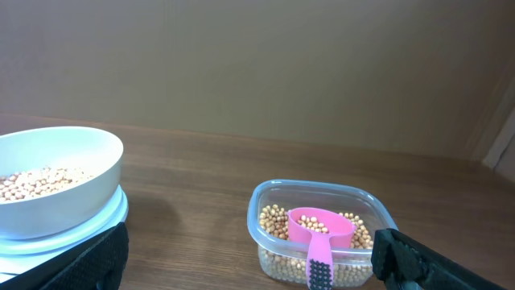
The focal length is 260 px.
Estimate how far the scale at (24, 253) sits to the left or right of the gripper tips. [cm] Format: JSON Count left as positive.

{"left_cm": 23.0}

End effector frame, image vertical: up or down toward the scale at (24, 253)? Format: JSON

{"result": "down"}

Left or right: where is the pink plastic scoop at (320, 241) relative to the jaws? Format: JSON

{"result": "right"}

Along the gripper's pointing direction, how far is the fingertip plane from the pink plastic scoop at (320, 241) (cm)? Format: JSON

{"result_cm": 11.7}

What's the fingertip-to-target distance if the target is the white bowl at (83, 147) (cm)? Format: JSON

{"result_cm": 36.0}

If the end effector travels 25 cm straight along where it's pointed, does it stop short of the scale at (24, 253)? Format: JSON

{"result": false}

